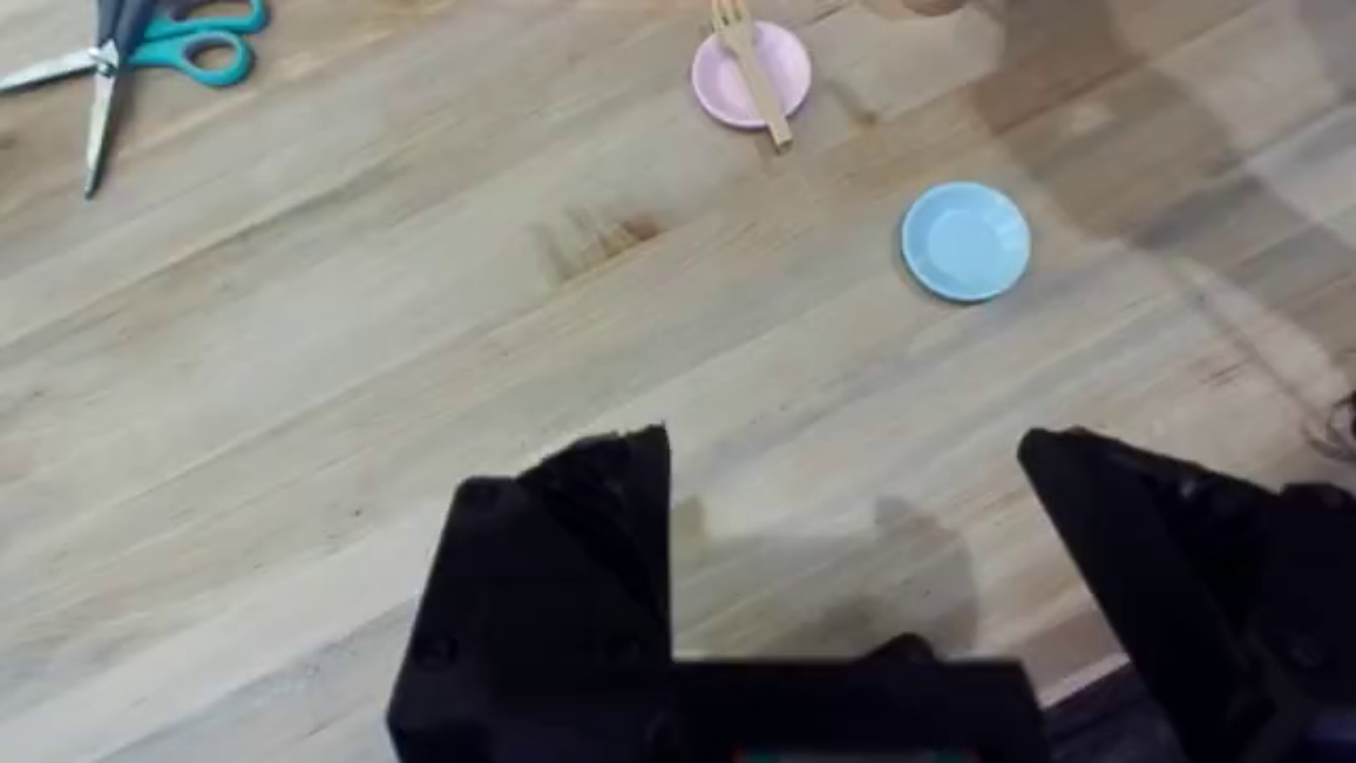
width of the blue plate near x=962, y=232	0.079 metres
the pink plate near x=717, y=77 depth	0.524 metres
direct distance the pink plate near x=717, y=77–the blue plate near x=962, y=232	0.193 metres
